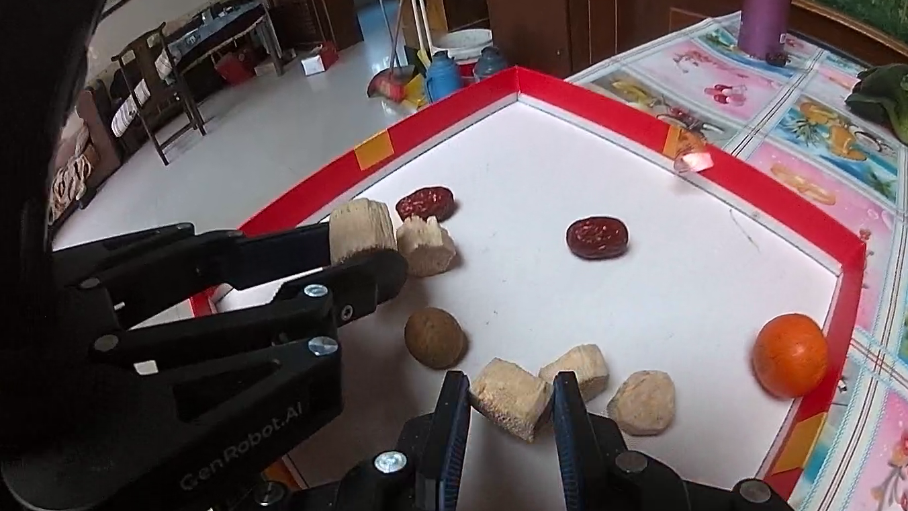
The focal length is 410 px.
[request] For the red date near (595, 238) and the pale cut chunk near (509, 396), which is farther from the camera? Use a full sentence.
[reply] Given the red date near (595, 238) and the pale cut chunk near (509, 396), the farther one from the lens is the red date.
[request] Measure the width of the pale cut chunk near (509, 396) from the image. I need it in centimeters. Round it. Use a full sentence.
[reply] The real-world width of the pale cut chunk near (509, 396) is close to 2 centimeters.
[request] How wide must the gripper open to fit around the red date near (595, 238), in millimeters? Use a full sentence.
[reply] The red date near (595, 238) has a width of 20 millimeters.
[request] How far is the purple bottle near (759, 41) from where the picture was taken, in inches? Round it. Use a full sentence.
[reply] The distance from the camera to the purple bottle near (759, 41) is 15 inches.
